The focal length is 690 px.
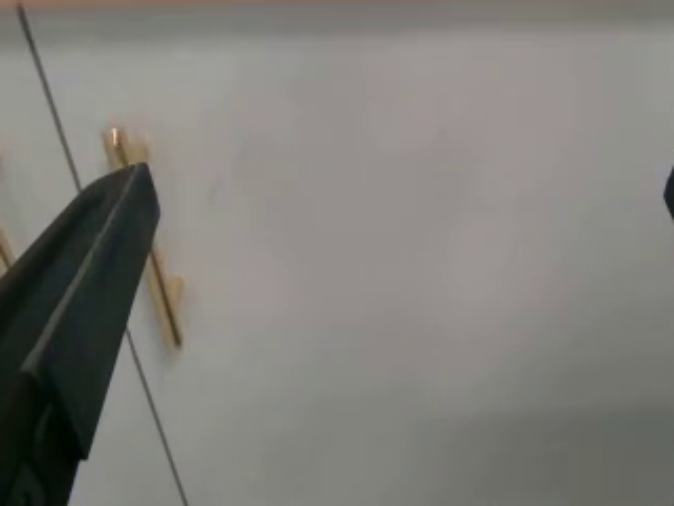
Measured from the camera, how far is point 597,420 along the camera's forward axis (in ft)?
1.655

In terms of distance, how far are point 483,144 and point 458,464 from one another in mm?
298

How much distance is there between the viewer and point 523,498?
57.7cm

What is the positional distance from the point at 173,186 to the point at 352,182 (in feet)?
0.309

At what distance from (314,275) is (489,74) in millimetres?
156

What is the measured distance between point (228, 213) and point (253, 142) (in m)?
0.050

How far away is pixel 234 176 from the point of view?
0.357 metres

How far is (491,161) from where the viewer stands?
351mm

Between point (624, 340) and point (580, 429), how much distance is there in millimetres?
99

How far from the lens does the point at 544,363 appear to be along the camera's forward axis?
46.1 centimetres

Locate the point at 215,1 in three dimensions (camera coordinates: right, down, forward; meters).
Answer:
(-0.053, -0.110, 0.293)

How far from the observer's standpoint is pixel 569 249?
1.289 ft

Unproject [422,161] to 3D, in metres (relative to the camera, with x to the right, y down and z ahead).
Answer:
(0.044, -0.048, 0.351)

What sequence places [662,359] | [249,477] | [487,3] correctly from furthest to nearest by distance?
[249,477], [662,359], [487,3]

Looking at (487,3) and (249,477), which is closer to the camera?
(487,3)

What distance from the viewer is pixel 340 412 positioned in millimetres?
497

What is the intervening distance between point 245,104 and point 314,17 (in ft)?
0.182

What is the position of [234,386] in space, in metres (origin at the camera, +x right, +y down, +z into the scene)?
(-0.069, 0.091, 0.476)

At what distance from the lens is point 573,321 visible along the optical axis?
1.418 feet

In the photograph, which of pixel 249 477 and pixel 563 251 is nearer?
pixel 563 251

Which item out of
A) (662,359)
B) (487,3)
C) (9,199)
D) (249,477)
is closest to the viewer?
(487,3)

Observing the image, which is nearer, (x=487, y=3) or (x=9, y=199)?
(x=487, y=3)

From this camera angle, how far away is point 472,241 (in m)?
0.388
